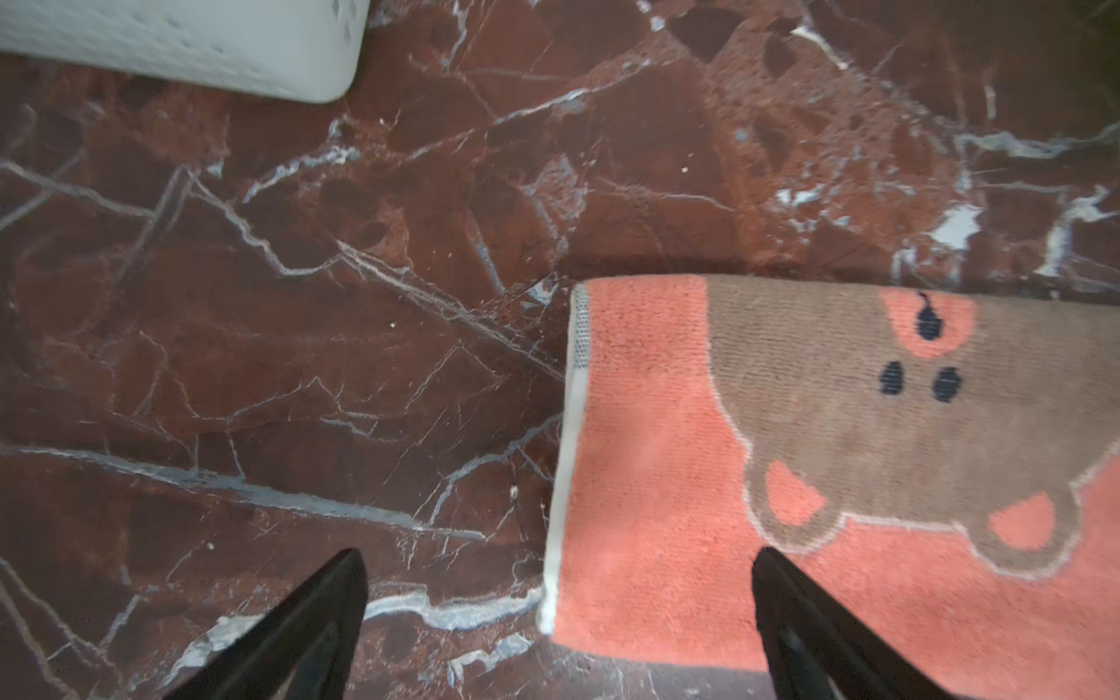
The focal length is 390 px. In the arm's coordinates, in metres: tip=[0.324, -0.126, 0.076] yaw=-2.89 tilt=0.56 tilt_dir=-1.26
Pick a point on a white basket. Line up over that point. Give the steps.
White basket: pixel (182, 47)
Going straight down, the gripper lands at: (559, 510)
Error right in the image ≈ -0.122 m
Error up in the image ≈ 0.146 m
Image right, in the arm's axes = (cos(yaw), sin(yaw)) = (cos(-2.89), sin(-2.89)) = (-0.969, -0.249)
Image up, in the arm's axes = (-sin(yaw), cos(yaw)) = (0.249, -0.969)
Move = error right × image right + error up × image up = -0.122 × (-0.969, -0.249) + 0.146 × (0.249, -0.969) = (0.155, -0.111) m
Goal = tip + move = (0.324, -0.126) + (0.155, -0.111) = (0.479, -0.237) m
Length of the move = √(0.155² + (-0.111)²) = 0.191 m
Lined up to begin with (within 0.02 m)? 0.191 ≥ 0.02, so no
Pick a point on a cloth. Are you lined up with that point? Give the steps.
Cloth: pixel (788, 454)
Going straight down, the gripper lands at: (559, 510)
Error right in the image ≈ 0.089 m
Error up in the image ≈ 0.017 m
Image right, in the arm's axes = (cos(yaw), sin(yaw)) = (cos(-2.89), sin(-2.89)) = (-0.969, -0.249)
Image up, in the arm's axes = (-sin(yaw), cos(yaw)) = (0.249, -0.969)
Move = error right × image right + error up × image up = 0.089 × (-0.969, -0.249) + 0.017 × (0.249, -0.969) = (-0.082, -0.039) m
Goal = tip + move = (0.324, -0.126) + (-0.082, -0.039) = (0.242, -0.165) m
Length of the move = √((-0.082)² + (-0.039)²) = 0.091 m
Lined up (within 0.02 m)? 0.091 ≥ 0.02, so no
